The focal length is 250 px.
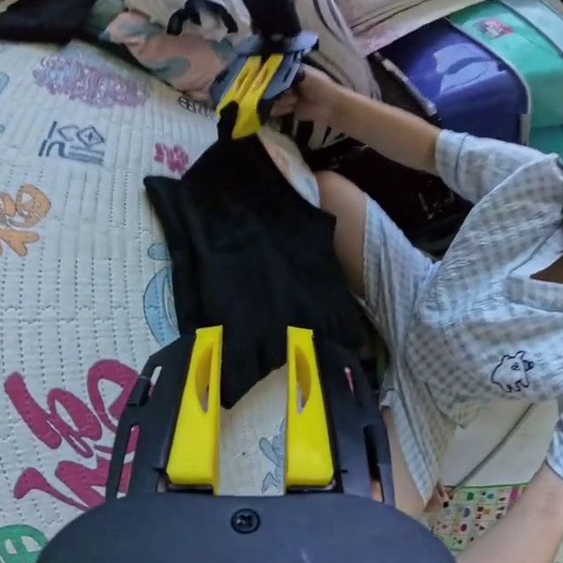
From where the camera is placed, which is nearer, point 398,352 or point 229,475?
point 229,475

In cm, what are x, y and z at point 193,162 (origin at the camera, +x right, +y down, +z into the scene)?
(-11.1, -16.0, 30.4)

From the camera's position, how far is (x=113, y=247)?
0.614 feet

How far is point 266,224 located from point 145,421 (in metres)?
0.331

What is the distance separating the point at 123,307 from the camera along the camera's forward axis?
0.177m

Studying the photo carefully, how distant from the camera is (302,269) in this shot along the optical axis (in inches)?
15.34

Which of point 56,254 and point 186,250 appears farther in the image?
point 186,250

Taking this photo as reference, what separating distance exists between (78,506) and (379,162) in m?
0.966

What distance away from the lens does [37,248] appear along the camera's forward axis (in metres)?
0.135

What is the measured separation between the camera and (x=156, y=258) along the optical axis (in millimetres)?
217

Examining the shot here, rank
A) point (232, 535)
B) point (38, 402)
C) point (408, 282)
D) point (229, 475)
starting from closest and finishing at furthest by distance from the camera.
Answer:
point (232, 535), point (38, 402), point (229, 475), point (408, 282)

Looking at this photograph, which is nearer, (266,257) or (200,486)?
(200,486)

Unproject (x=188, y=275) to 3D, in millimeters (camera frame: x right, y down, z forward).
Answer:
(-87, -7, 229)

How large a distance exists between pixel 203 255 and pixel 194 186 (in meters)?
0.099

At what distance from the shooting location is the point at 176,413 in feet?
0.223

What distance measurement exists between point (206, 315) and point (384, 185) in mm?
796

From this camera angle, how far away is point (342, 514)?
0.040 m

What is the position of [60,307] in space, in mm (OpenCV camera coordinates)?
(-159, 12, 138)

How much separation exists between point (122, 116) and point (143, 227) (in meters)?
0.168

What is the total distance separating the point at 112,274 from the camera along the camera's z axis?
0.179 metres

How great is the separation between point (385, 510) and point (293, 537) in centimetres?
2.3

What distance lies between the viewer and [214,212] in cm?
29.5

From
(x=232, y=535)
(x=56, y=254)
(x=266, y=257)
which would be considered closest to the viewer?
(x=232, y=535)
